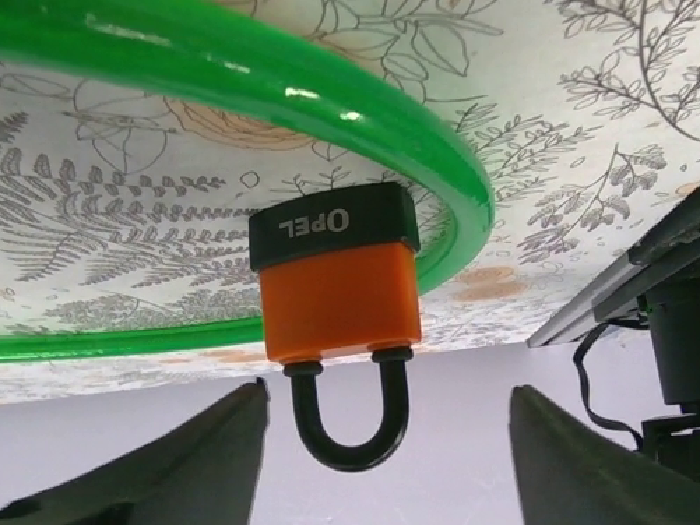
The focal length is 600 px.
am I lined up on the orange padlock seen at (334, 238) to within 1 cm
No.
how far forward along the approach axis is the orange padlock seen at (334, 238) relative to the finger tips
Use cm. Round it.
Close to 3 cm.
